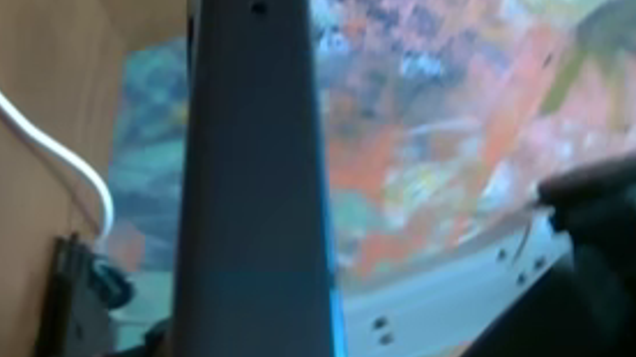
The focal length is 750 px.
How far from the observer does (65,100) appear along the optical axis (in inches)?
27.83

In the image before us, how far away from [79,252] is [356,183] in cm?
62.9

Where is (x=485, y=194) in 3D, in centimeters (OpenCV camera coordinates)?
(26.4, 2.2, 123.4)

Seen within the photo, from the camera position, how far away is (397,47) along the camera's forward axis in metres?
1.022

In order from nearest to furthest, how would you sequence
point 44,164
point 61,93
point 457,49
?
point 44,164, point 61,93, point 457,49

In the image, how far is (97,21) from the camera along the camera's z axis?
2.846 feet

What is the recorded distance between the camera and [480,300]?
1.499ft

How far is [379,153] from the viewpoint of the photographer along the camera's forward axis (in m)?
1.144

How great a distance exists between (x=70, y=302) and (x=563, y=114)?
82.8cm

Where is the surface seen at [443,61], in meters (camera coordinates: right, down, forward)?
(0.173, -0.165, 1.049)

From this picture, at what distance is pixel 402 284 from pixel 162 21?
0.589 meters

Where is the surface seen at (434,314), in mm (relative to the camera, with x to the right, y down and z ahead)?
(66, 78, 454)

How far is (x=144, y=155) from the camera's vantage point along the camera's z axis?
1077mm

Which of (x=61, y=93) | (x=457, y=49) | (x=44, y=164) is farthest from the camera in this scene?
(x=457, y=49)

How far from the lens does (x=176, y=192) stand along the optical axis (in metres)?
1.130

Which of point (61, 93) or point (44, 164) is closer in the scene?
point (44, 164)

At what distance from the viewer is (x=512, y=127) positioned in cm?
115.0

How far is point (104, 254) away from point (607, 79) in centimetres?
78.0

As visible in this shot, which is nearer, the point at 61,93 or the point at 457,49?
the point at 61,93

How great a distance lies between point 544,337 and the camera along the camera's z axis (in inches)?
7.58

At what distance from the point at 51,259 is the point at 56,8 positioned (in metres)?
0.297

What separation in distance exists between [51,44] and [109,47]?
17.4cm
